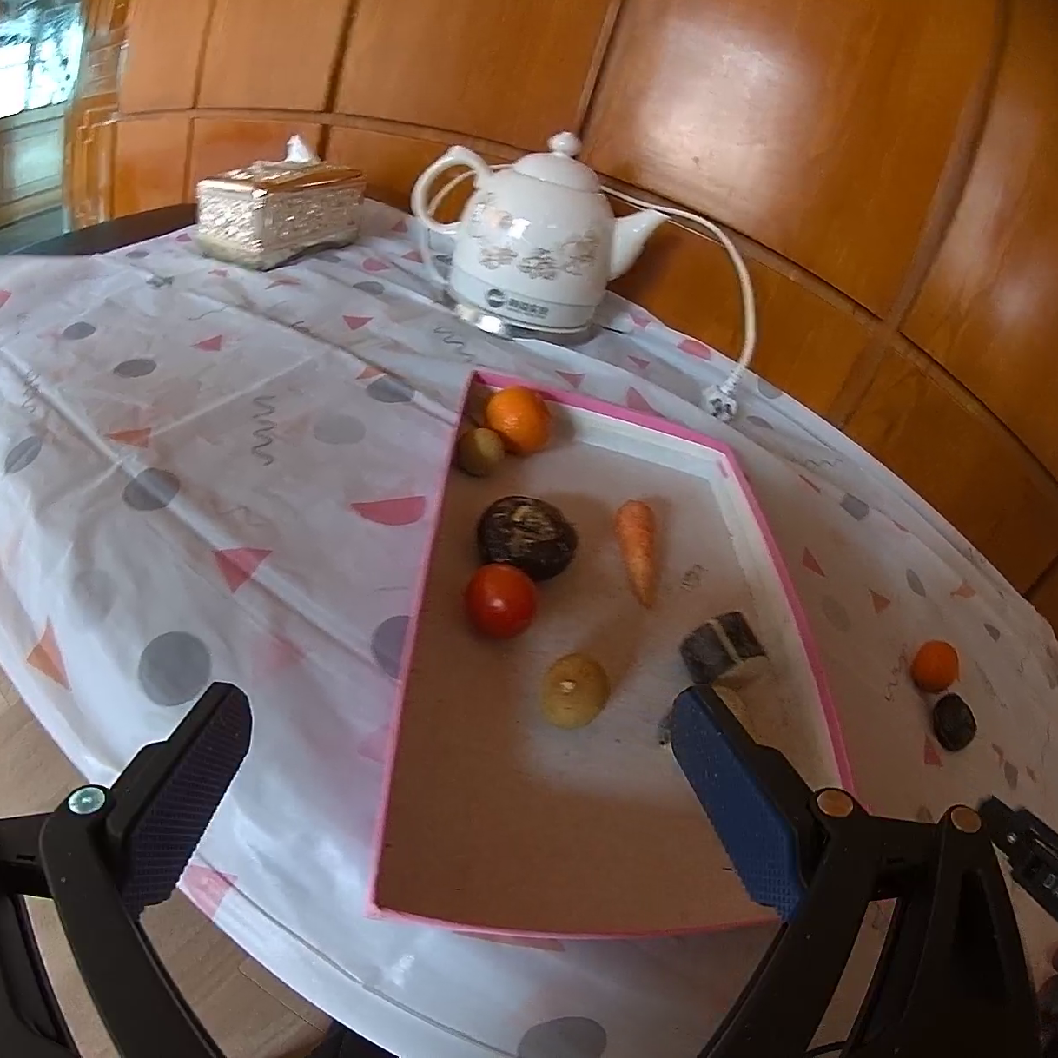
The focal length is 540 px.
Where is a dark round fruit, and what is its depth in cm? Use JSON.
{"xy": [527, 537], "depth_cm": 22.9}
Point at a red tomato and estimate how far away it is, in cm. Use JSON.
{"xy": [501, 600], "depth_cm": 20.2}
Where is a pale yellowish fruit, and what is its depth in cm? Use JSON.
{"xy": [574, 690], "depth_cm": 18.0}
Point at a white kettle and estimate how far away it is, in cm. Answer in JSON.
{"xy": [534, 249], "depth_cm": 39.8}
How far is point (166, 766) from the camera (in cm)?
7.4
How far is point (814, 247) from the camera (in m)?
0.389
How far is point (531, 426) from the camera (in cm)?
29.6
